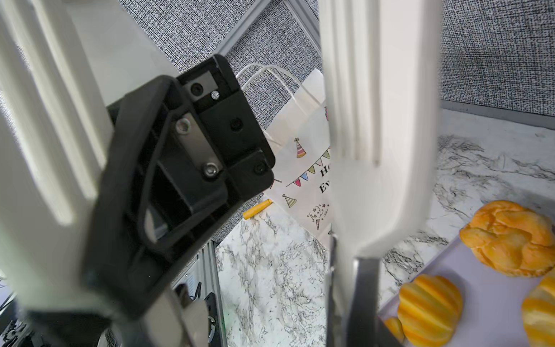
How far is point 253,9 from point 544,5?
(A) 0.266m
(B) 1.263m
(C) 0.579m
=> C
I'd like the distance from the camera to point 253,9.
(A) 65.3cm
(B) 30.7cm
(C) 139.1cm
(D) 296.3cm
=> A
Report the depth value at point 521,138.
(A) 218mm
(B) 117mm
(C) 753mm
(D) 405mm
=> D
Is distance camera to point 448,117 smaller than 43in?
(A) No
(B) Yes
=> B
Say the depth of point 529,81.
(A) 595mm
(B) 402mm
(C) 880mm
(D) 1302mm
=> B
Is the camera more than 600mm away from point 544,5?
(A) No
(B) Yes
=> A
